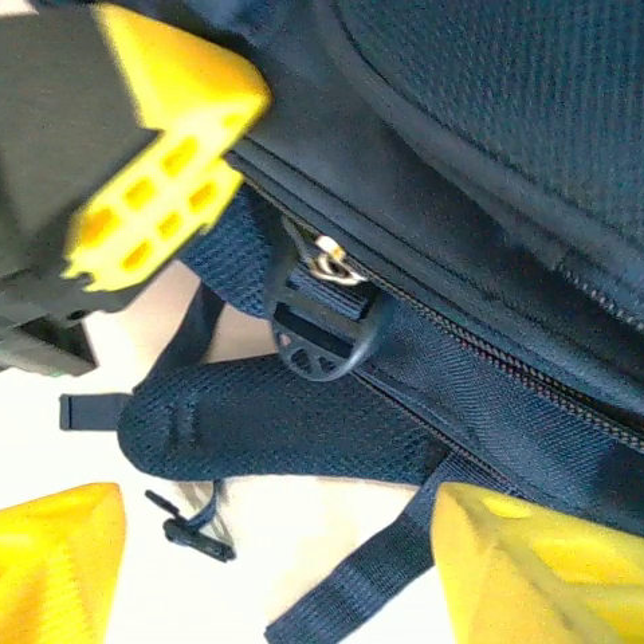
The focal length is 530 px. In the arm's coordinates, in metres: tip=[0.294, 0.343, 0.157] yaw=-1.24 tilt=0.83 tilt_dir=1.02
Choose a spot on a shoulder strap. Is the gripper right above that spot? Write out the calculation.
Shoulder strap: at (289, 417)
Where the gripper would land: (465, 452)
Error right in the picture ≈ -0.083 m
Error up in the picture ≈ 0.010 m
Picture right, in the arm's axes = (cos(yaw), sin(yaw)) = (cos(-1.24), sin(-1.24)) = (0.325, -0.946)
Picture up, in the arm's axes = (-sin(yaw), cos(yaw)) = (0.946, 0.325)
Move = error right × picture right + error up × picture up = -0.083 × (0.325, -0.946) + 0.010 × (0.946, 0.325) = (-0.018, 0.082) m
Goal = tip + move = (0.294, 0.343) + (-0.018, 0.082) = (0.276, 0.425) m
Distance to move = √((-0.018)² + 0.082²) = 0.084 m
Lined up (within 0.02 m)? 0.084 ≥ 0.02, so no
